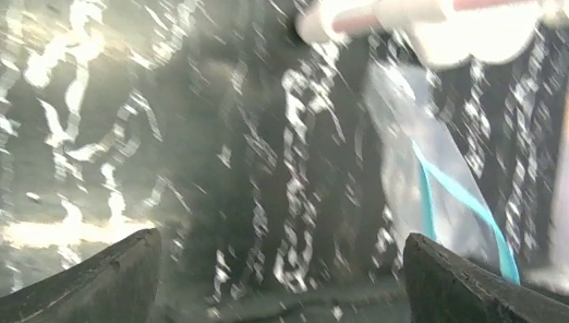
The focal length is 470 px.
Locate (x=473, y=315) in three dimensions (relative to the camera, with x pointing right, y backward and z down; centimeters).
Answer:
(3.8, -9.3, 3.1)

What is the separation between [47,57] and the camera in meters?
0.336

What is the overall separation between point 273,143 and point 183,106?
0.307 ft

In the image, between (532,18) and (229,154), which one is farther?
(532,18)

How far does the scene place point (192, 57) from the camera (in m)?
0.395

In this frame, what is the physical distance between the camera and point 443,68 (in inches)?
22.48

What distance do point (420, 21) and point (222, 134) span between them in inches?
7.39

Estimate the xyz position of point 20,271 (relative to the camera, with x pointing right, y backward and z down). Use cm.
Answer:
(-19.2, -33.6, 7.9)

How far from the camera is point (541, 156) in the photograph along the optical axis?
0.717 m

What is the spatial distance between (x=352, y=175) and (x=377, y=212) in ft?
0.197

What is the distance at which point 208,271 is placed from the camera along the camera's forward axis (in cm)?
42.2

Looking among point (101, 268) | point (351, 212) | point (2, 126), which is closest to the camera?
point (101, 268)

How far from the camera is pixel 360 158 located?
1.675 feet

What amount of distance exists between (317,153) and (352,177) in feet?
0.181

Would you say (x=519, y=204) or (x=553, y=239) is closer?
(x=519, y=204)

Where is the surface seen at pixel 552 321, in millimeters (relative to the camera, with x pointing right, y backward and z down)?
(45, -77, 27)

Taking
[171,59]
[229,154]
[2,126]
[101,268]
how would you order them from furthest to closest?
[229,154] > [171,59] > [2,126] > [101,268]

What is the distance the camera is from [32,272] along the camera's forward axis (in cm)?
34.1

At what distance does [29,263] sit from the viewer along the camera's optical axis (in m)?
0.340

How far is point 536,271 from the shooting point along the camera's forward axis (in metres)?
0.747

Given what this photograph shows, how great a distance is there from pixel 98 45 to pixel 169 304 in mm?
221

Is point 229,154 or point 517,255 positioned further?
point 517,255

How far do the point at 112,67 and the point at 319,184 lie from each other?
0.227 metres
